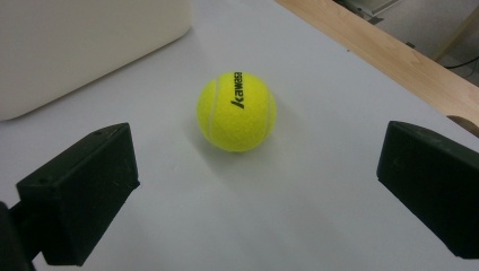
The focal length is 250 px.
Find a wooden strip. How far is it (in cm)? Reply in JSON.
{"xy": [395, 55], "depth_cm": 33.3}
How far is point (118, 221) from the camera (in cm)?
19.4
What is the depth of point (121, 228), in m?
0.192
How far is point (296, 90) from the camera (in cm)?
26.9
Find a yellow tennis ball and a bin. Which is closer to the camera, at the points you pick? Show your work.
Yellow tennis ball: at (237, 112), depth ≈ 17.9 cm
Bin: at (85, 45), depth ≈ 22.4 cm
Comparison: 17.9 < 22.4
Closer: yellow tennis ball
